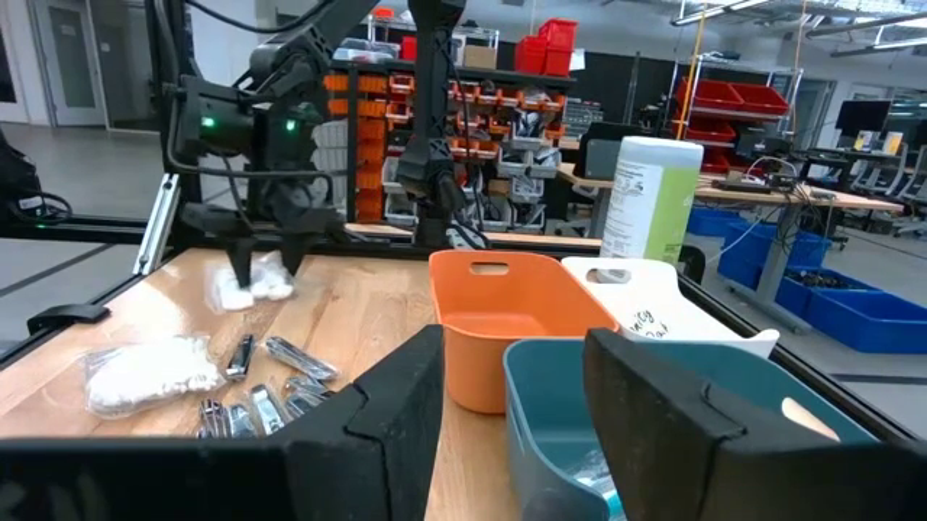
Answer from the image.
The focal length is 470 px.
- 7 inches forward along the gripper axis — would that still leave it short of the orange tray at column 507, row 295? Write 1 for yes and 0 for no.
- 1
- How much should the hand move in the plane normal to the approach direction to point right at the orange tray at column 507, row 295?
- 1.4 inches right, 6.8 inches down
